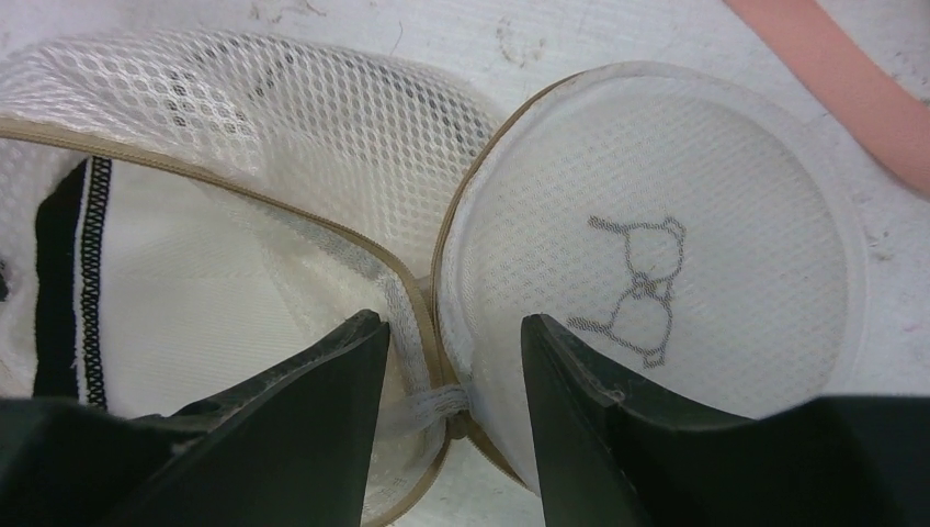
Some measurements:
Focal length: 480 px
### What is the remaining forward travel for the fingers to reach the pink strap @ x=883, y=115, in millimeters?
roughly 72mm

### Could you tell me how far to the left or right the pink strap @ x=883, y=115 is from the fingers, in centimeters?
16cm right

